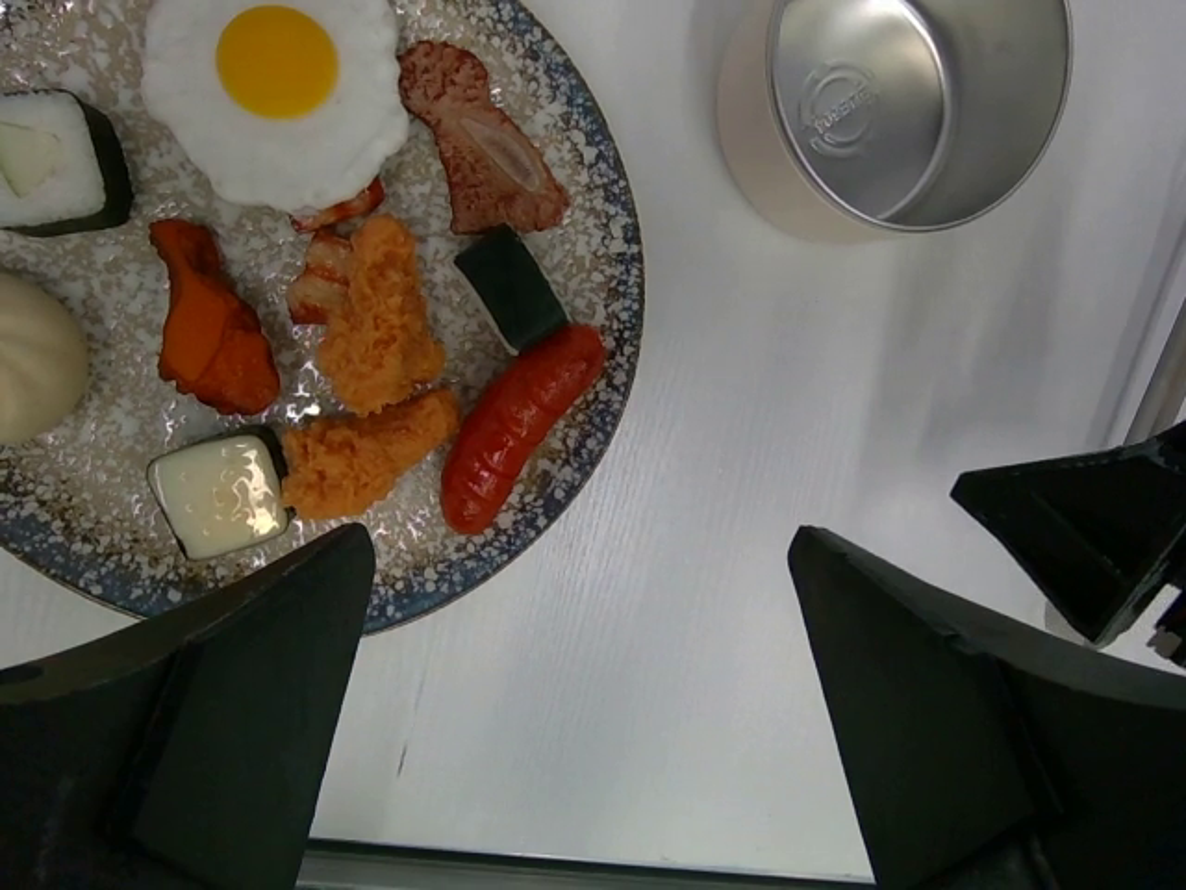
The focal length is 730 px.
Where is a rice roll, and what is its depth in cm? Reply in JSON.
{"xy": [63, 167], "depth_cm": 23.5}
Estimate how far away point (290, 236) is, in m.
0.271
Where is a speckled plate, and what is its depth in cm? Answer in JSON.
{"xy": [80, 518], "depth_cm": 27.2}
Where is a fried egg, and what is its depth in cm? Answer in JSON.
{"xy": [278, 93], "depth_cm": 24.4}
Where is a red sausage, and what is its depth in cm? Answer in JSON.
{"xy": [545, 381], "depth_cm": 27.0}
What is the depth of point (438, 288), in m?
0.284
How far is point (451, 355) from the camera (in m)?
0.290
